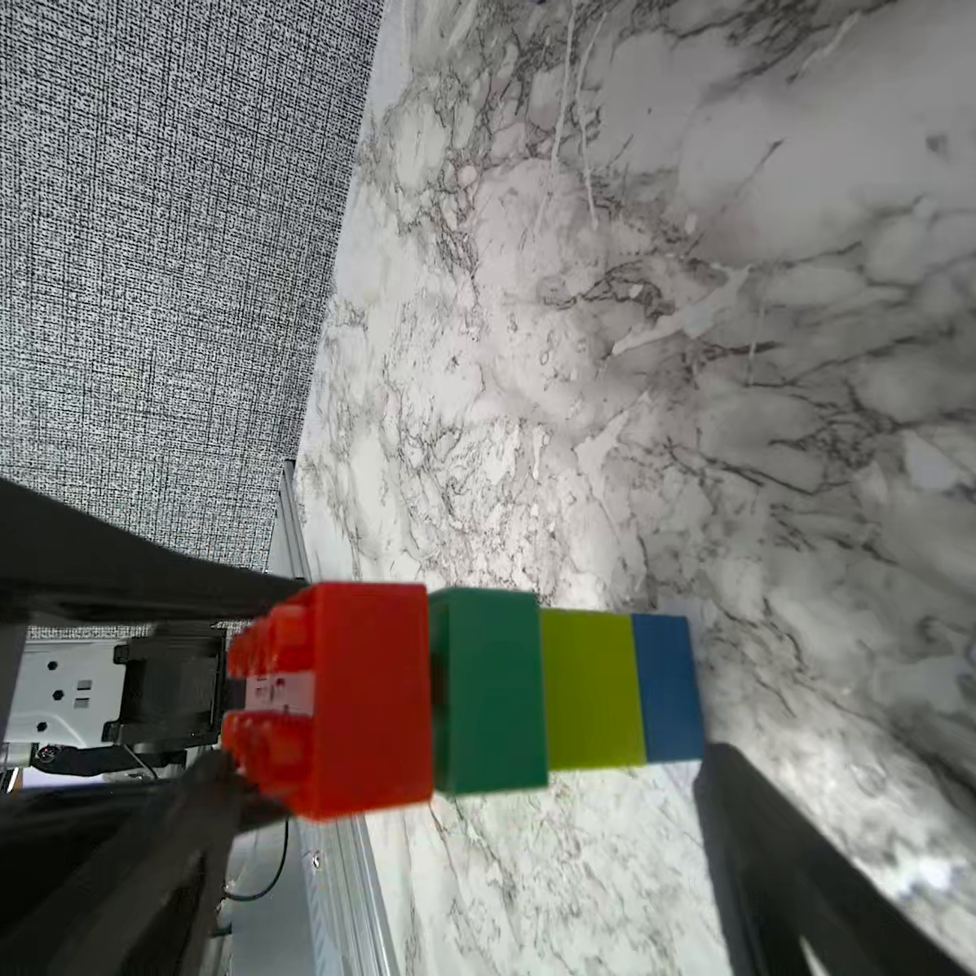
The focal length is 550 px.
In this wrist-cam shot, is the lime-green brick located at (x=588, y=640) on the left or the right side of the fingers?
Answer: Right
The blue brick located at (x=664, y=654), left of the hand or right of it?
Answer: Right
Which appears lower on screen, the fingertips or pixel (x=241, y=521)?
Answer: The fingertips
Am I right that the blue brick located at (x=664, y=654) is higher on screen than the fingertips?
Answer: Yes
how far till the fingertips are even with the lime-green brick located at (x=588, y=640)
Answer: 34 mm
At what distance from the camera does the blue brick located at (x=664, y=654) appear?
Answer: 136 mm
